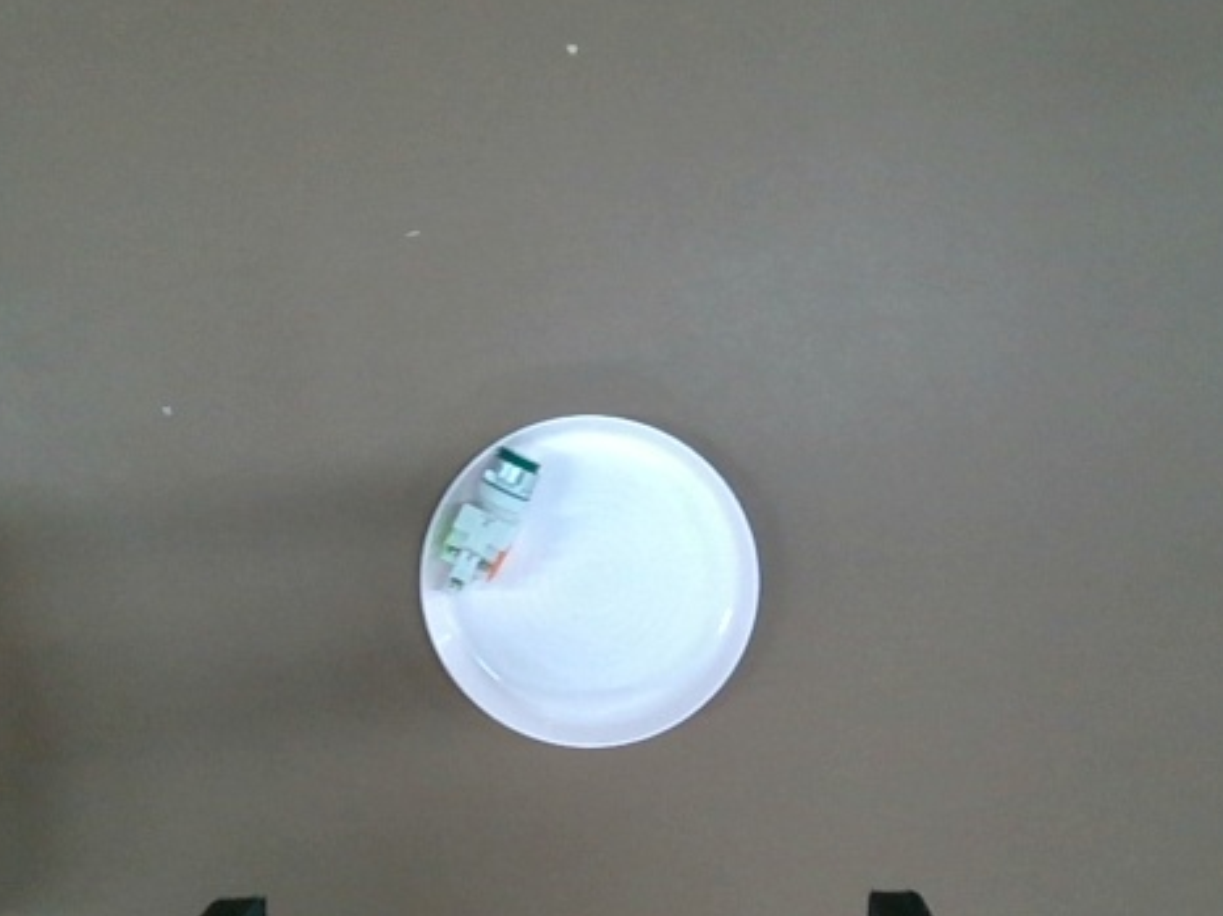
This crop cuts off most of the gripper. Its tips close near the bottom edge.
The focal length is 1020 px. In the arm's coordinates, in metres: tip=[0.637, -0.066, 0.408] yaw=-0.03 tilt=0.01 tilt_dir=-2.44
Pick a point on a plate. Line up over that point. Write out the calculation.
Plate: pixel (610, 625)
Spot straight below the gripper: (617, 560)
Offset right in the picture ≈ -0.005 m
Offset up in the picture ≈ -0.038 m
Picture right, in the arm's axes = (cos(yaw), sin(yaw)) = (cos(-0.03), sin(-0.03)) = (1.000, -0.030)
Picture up, in the arm's axes = (-sin(yaw), cos(yaw)) = (0.030, 1.000)
Move = offset right · picture right + offset up · picture up = -0.005 · (1.000, -0.030) + (-0.038) · (0.030, 1.000) = (-0.006, -0.038) m
Target = tip + move = (0.637, -0.066) + (-0.006, -0.038) = (0.631, -0.104) m
Distance to move = √((-0.006)² + (-0.038)²) = 0.038 m
Already lined up (within 0.02 m)? 0.038 ≥ 0.02, so no
